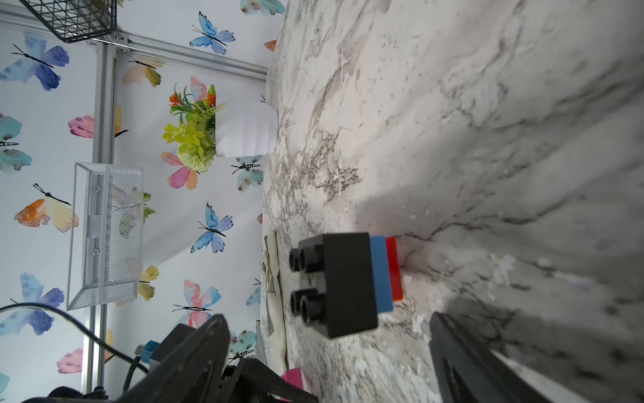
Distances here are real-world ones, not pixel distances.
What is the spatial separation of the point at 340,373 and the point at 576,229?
18.3 cm

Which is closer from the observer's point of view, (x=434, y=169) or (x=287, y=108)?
(x=434, y=169)

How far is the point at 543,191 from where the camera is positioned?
6.8 cm

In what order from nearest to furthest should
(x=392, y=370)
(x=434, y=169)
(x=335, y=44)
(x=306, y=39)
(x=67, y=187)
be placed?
(x=434, y=169) → (x=392, y=370) → (x=335, y=44) → (x=306, y=39) → (x=67, y=187)

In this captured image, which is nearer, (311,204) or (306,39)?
(311,204)

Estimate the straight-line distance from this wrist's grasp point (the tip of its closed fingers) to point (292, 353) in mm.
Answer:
279

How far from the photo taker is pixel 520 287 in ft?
0.24

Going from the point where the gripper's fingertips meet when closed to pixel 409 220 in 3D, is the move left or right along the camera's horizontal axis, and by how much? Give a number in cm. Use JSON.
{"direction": "right", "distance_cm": 4.4}

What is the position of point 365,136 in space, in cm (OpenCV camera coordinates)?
(2.9, -4.2, 15.9)

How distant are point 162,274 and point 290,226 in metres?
0.52

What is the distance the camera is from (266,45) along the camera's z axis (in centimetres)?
58.9

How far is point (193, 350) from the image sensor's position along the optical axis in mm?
76

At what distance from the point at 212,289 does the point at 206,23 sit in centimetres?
65.8

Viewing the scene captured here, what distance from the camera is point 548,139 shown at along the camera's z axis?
0.219ft

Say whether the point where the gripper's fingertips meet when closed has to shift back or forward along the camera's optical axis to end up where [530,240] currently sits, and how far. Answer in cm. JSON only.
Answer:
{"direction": "back", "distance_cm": 2.5}

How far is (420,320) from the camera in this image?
109 millimetres

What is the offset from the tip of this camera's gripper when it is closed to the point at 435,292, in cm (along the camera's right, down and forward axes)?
(5.0, -1.2, 0.7)

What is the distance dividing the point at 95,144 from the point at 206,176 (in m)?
0.25

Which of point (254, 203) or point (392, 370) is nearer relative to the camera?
point (392, 370)

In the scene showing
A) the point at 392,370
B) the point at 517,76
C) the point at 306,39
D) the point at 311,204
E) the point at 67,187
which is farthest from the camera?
the point at 67,187

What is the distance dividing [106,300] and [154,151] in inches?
13.97

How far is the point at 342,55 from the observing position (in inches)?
7.64

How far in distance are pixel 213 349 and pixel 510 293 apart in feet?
0.36

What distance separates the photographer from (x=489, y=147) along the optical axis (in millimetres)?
82

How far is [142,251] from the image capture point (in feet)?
2.01

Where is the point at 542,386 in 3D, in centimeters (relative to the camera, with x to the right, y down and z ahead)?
(6.5, 5.1, 6.7)

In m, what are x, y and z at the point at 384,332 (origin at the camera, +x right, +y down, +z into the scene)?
(0.037, 0.074, 0.134)
